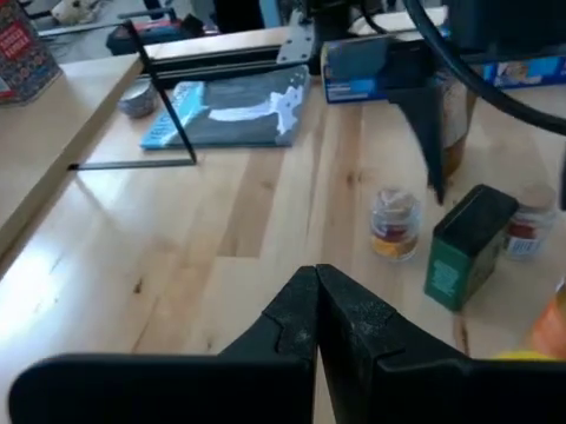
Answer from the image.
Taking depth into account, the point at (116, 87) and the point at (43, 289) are 222 mm apart.
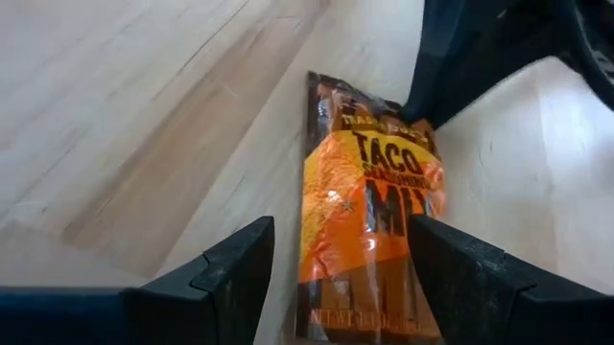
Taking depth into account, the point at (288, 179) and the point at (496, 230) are 117 mm apart.
